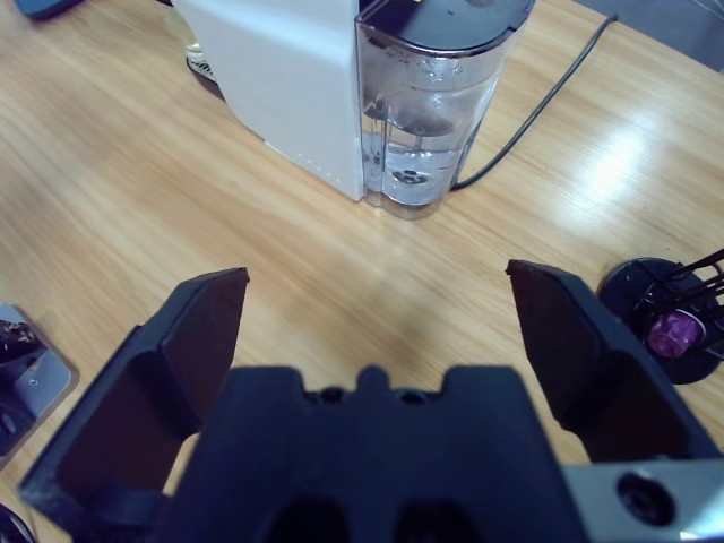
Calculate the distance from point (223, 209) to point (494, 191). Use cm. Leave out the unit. 27.0
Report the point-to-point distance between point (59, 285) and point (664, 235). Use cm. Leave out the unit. 57.2
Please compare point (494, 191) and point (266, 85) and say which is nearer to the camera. point (266, 85)
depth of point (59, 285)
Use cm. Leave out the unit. 30.3
